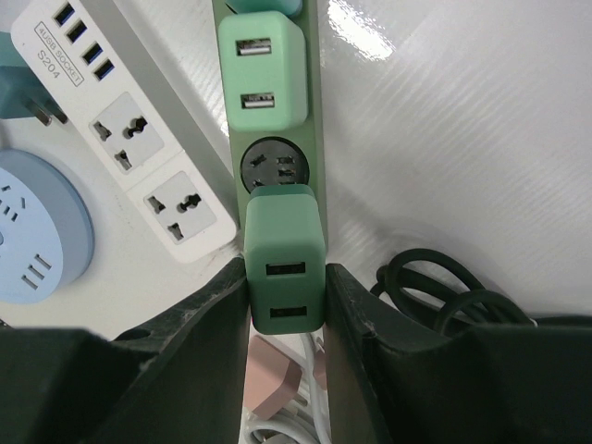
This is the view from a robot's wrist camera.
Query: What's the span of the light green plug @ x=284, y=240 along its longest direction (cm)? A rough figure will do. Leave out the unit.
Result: 6
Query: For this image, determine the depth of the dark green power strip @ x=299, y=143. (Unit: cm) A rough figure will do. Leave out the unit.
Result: 18
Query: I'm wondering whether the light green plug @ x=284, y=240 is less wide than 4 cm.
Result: Yes.
